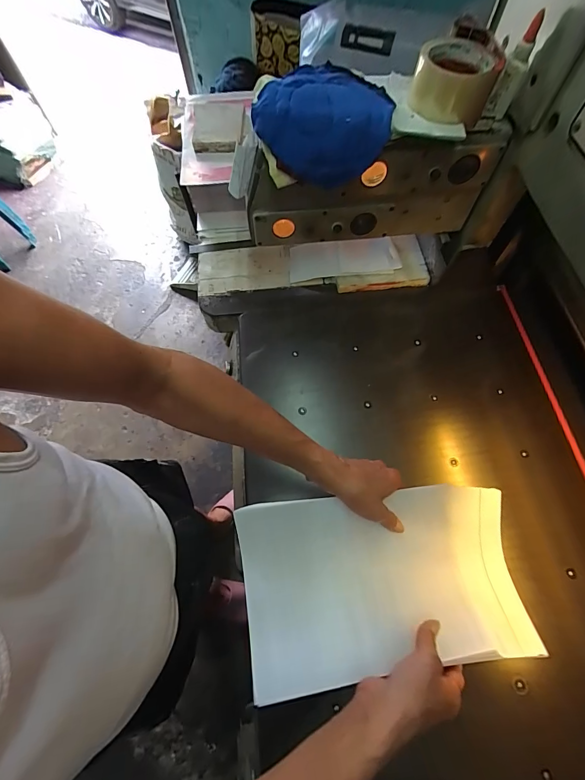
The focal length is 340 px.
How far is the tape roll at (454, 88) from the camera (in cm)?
43.9
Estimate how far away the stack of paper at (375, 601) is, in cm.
43.0
